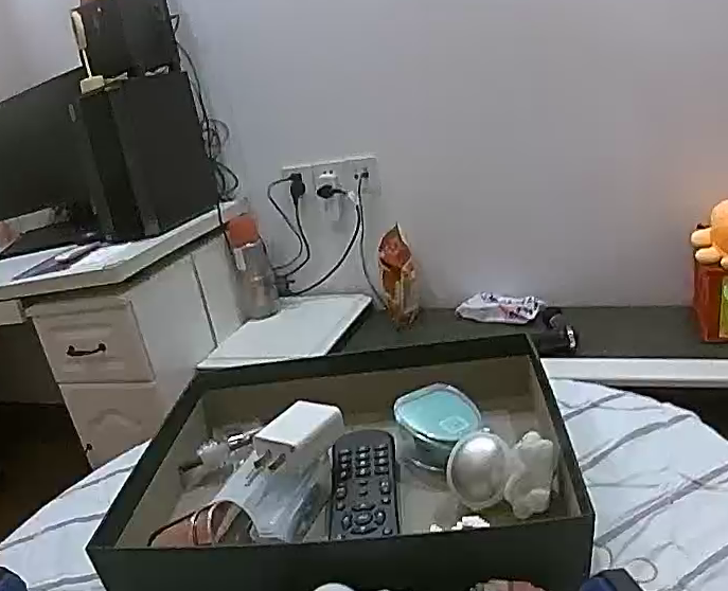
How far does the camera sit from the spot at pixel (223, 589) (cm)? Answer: The camera is 32.4 cm from the spot at pixel (223, 589).
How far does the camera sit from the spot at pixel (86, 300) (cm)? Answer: The camera is 127.9 cm from the spot at pixel (86, 300).
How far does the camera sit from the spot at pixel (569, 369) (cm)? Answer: The camera is 121.0 cm from the spot at pixel (569, 369).
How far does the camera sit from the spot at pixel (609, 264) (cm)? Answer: The camera is 145.9 cm from the spot at pixel (609, 264).
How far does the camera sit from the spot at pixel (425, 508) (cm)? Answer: The camera is 40.4 cm from the spot at pixel (425, 508).
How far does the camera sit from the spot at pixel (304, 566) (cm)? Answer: The camera is 31.2 cm from the spot at pixel (304, 566).
